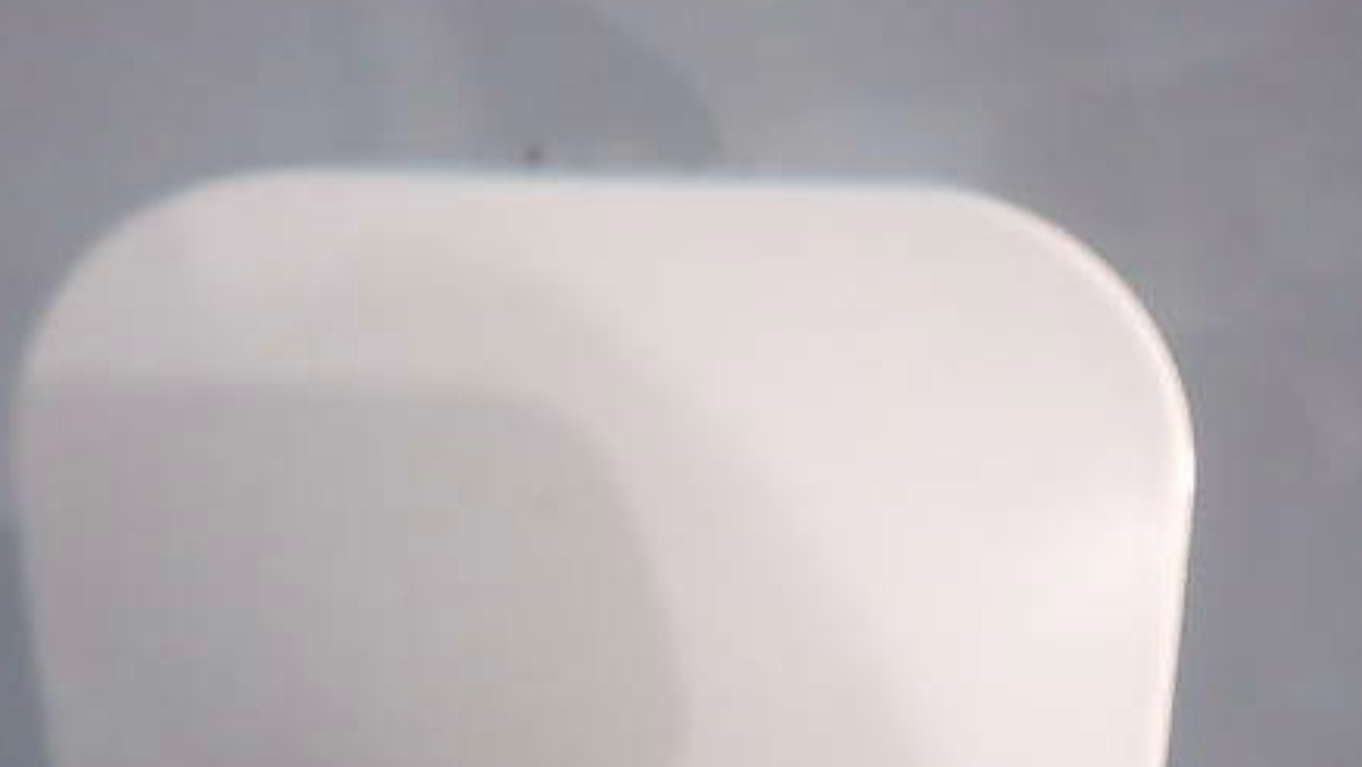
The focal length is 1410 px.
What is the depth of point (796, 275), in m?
0.075
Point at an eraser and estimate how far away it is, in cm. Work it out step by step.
Location: (606, 715)
Edges: (51, 738), (1167, 738)
Apparent size = 1167 - 51 = 1116 px
Actual size ≈ 6.2 cm
Distance = focal length * actual size / apparent size = 1410 * 6.2 / 1116 = 7.8 cm
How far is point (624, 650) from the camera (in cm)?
7.8
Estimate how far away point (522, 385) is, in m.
0.075
